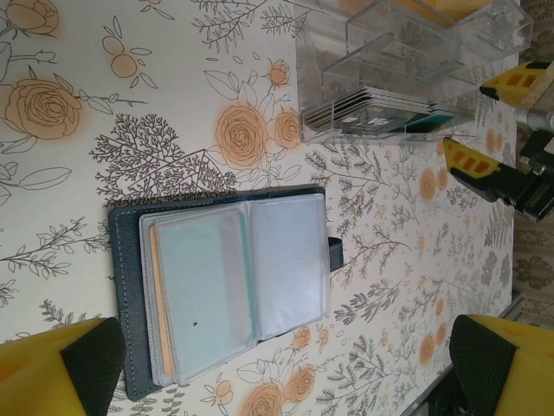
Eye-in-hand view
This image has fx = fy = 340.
left/right distance from the fingertips to the card holder seen at (226,286)
In meters, please. Roughly is fine. -> Roughly 0.03 m left for the card holder seen at (226,286).
How far in the gripper's pointing direction does the card holder seen at (226,286) lie beyond the fingertips? In meters, please. Roughly is fine. -> It's 0.09 m.
